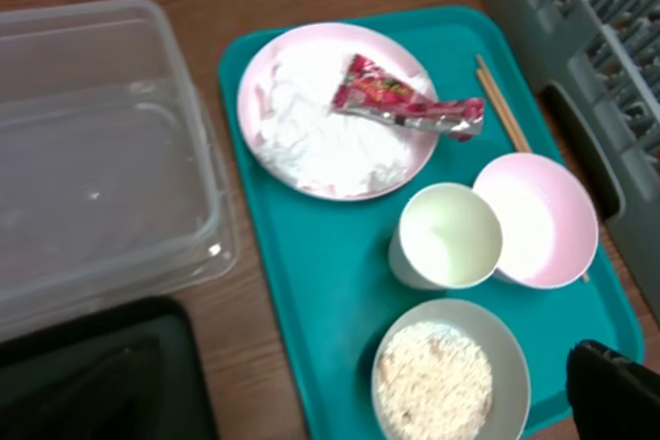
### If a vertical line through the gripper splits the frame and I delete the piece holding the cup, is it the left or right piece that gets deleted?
right

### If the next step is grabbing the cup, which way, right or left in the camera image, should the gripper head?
right

